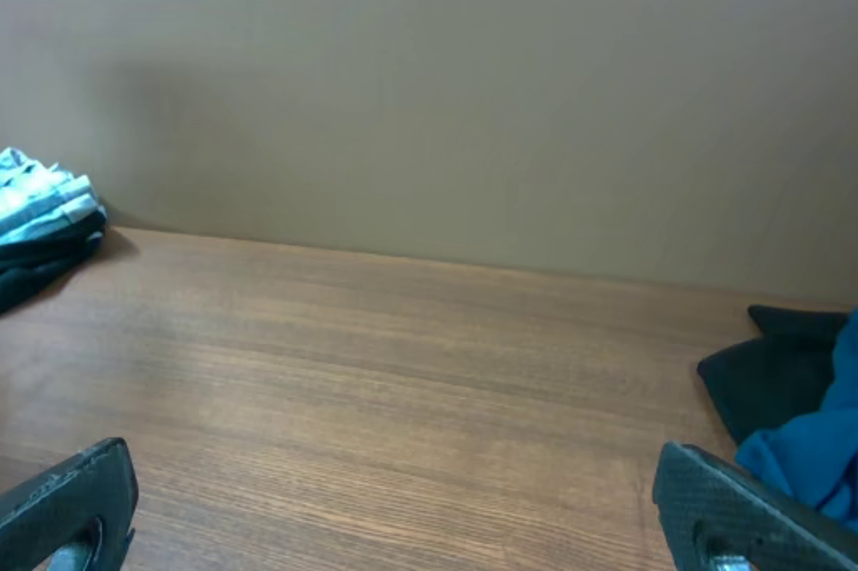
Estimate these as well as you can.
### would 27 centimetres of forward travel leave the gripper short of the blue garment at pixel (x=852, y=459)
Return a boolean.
false

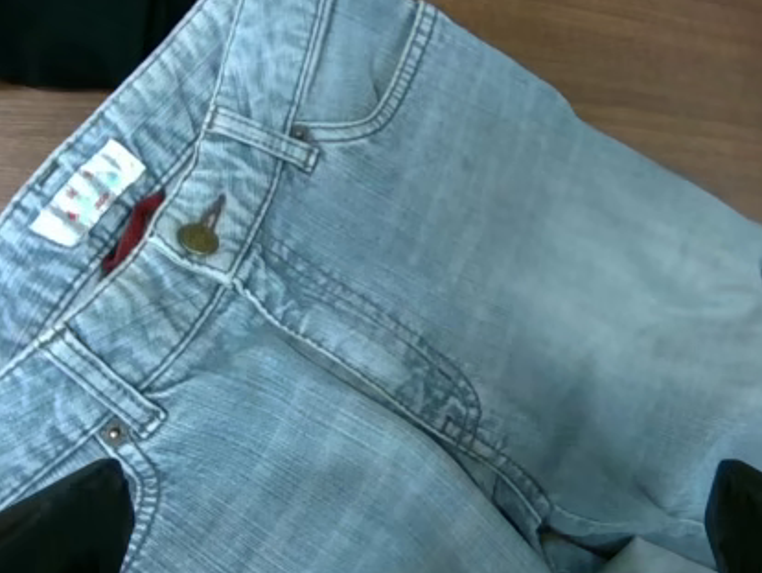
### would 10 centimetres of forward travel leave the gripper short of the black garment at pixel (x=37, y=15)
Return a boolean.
true

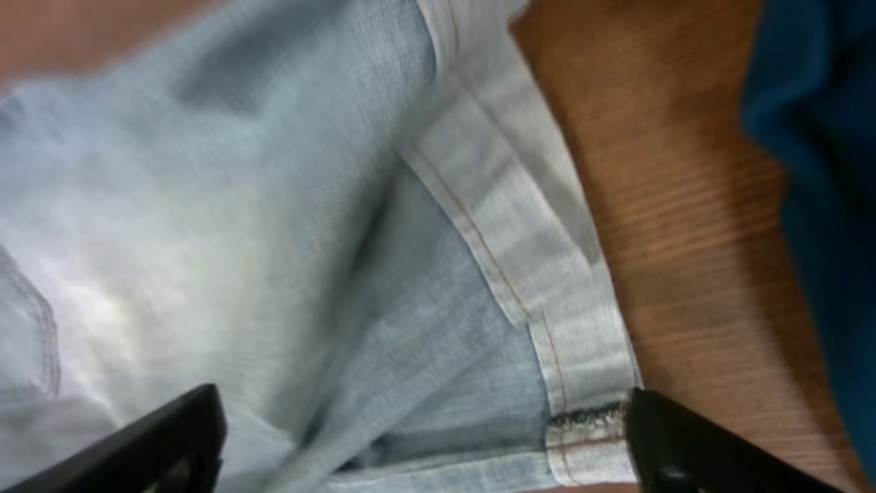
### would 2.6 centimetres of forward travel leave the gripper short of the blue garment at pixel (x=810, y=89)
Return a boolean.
true

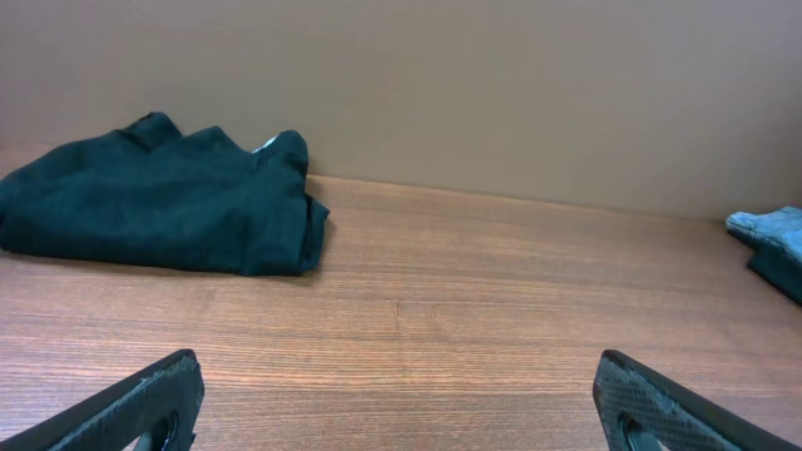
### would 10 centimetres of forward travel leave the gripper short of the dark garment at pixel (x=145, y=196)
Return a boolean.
true

